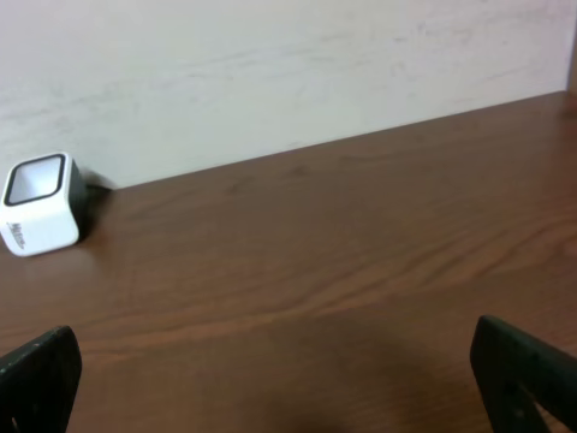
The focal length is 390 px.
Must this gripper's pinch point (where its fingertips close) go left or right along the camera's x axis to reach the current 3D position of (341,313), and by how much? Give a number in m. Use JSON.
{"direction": "right", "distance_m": 0.047}

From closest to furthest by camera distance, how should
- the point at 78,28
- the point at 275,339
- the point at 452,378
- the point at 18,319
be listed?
the point at 452,378, the point at 275,339, the point at 18,319, the point at 78,28

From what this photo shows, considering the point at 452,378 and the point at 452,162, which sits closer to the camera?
the point at 452,378

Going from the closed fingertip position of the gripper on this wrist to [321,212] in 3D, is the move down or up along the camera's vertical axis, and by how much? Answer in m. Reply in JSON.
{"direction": "up", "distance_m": 0.039}

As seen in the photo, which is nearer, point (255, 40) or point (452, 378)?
point (452, 378)

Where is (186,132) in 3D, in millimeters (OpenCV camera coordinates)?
(-151, -124, 569)

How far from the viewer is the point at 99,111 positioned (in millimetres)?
535

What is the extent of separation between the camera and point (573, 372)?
0.069 metres

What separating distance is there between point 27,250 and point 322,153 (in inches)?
16.16

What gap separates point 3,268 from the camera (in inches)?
17.86

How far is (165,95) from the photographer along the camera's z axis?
53.9 cm

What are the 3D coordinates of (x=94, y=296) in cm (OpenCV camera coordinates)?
(-19.6, 8.1, 38.2)

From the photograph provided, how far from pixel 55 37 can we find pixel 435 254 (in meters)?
0.524

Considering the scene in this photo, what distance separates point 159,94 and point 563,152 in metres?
0.515

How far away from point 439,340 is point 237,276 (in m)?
0.184

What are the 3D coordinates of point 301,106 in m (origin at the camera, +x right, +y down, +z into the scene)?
(0.018, -0.162, 0.576)

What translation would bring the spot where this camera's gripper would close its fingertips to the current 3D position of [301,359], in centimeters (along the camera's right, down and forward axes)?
(1.4, 6.9, 18.9)

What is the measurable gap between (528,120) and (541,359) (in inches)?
22.71

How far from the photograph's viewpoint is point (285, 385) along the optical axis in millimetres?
268

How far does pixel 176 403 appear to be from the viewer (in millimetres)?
269

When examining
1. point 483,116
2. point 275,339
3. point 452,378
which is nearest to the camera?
point 452,378

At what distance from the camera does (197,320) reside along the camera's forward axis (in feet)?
1.089

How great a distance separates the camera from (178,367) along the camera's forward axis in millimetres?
294

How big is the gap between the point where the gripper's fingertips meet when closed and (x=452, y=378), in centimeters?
20.7

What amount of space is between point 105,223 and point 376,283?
0.366 meters

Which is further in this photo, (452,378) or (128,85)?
(128,85)

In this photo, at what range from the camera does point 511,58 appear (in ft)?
1.934
